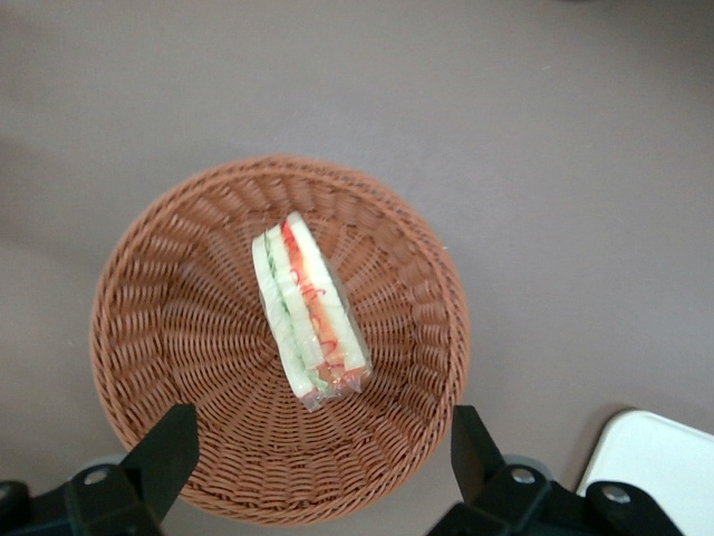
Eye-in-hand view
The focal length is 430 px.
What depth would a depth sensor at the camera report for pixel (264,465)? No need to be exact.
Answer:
38 cm
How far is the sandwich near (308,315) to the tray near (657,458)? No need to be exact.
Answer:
38 cm
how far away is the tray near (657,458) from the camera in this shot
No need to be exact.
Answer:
42 cm
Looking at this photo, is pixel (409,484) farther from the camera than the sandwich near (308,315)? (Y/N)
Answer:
Y
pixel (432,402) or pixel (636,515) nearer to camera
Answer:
pixel (636,515)
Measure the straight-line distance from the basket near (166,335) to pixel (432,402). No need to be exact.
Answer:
23 cm
